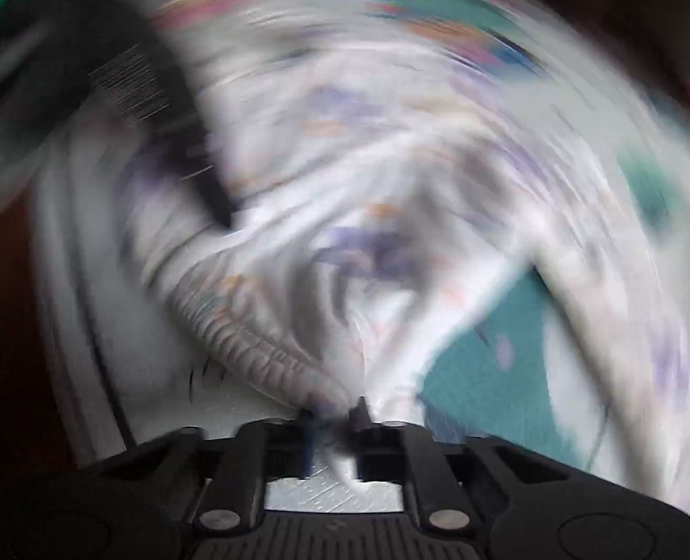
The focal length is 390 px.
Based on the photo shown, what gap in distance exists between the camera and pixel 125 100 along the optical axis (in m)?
0.152

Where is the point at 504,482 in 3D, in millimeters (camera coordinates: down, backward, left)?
(37, -61, -30)

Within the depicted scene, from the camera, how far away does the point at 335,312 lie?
152 mm

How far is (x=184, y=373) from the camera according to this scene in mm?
163

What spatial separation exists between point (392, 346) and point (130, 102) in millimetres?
166

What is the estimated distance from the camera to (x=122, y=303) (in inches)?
7.09

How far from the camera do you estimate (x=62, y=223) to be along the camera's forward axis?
205mm

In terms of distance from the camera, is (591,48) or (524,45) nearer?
(524,45)

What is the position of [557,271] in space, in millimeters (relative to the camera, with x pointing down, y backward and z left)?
(-8, -221, -135)

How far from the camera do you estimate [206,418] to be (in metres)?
0.155

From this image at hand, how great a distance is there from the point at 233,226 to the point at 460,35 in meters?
0.511

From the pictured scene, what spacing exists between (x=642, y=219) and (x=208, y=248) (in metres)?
0.377

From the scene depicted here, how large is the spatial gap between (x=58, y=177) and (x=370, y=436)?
286mm

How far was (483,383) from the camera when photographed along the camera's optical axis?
0.182 metres

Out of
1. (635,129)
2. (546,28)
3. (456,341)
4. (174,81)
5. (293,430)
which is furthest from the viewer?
(546,28)

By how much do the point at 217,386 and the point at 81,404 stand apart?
0.075m

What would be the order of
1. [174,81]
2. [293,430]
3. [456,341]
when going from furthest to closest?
[456,341] → [174,81] → [293,430]

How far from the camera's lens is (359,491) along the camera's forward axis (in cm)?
13.3

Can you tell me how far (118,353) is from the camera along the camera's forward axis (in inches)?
6.51

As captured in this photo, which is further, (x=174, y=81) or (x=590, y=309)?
(x=590, y=309)

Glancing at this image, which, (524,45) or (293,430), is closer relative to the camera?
(293,430)

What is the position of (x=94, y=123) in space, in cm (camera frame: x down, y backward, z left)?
(-13.9, -26.2, 21.0)

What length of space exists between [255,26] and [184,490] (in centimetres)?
50.6
